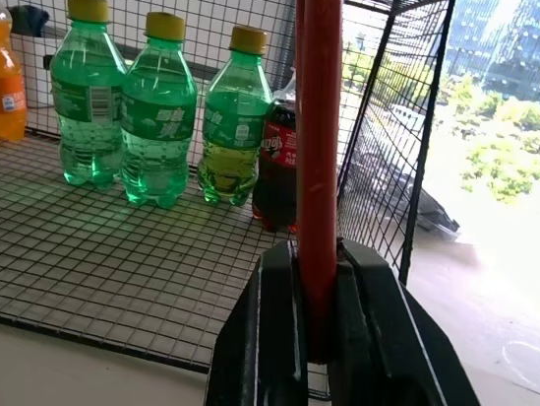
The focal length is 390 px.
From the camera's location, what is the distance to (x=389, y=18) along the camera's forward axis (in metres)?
0.357

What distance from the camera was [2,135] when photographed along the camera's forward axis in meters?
0.387

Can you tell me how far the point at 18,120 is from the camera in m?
0.393

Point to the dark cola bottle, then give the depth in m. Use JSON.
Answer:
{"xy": [276, 169], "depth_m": 0.331}

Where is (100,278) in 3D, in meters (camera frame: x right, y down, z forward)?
(-0.114, 0.051, 0.259)

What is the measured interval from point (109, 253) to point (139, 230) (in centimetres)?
4.1

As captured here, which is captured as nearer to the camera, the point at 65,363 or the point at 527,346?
the point at 65,363

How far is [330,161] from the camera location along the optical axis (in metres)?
0.072

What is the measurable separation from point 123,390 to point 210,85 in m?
0.251

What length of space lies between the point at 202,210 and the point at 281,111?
0.120m

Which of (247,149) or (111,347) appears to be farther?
(247,149)

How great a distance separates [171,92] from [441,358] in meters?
0.295

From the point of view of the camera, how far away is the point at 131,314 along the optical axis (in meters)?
0.234

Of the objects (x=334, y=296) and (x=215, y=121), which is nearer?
(x=334, y=296)

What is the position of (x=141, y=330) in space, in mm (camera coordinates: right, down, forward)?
(-76, 75, 225)

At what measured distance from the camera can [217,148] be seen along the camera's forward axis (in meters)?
0.351

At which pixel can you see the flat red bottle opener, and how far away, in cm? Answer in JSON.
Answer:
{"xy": [318, 148], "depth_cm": 7.1}

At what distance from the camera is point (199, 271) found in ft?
0.946

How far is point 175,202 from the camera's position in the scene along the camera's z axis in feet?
1.194
